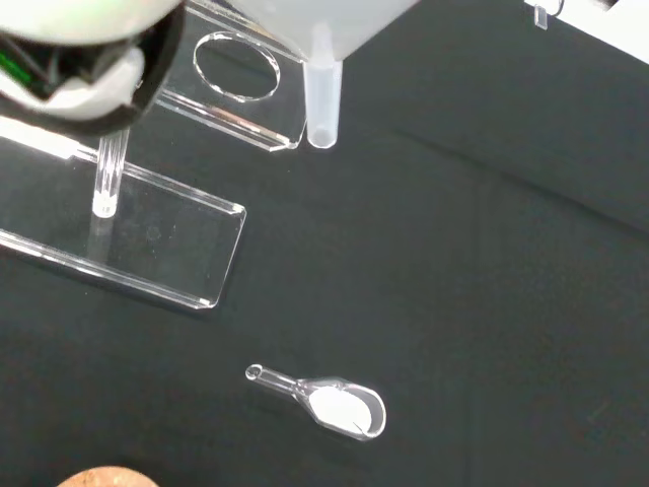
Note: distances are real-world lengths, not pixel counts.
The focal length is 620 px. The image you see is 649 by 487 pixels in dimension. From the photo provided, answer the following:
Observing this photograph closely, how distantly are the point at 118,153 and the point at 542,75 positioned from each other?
1.908 feet

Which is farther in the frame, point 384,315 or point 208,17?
point 384,315

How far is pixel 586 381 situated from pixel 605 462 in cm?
7.0

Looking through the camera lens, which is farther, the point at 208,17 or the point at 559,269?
the point at 559,269

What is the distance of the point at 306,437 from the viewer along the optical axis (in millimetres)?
439

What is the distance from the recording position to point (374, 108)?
0.64m

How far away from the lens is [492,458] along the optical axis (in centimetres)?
48.8

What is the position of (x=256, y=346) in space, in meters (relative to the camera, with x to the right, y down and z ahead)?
(-0.053, 0.075, 0.458)

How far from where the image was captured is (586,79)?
0.83 m

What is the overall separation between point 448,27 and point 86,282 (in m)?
0.54

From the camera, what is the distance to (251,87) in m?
0.59

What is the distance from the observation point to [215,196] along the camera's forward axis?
51.1cm

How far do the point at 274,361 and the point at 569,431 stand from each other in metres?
0.26

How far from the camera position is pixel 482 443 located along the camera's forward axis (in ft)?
1.61

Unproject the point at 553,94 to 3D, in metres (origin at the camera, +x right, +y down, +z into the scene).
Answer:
(0.281, -0.187, 0.777)

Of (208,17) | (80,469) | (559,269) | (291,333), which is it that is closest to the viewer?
(208,17)

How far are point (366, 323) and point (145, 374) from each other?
0.585ft

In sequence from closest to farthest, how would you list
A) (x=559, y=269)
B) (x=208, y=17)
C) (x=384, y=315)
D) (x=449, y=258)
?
(x=208, y=17), (x=384, y=315), (x=449, y=258), (x=559, y=269)

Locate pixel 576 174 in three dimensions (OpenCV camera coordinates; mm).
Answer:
(285, -81, 714)

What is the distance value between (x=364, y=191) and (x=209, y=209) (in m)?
0.15

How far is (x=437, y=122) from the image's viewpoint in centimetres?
66.8

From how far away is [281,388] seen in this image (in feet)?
1.47

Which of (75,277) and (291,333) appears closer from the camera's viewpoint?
(75,277)
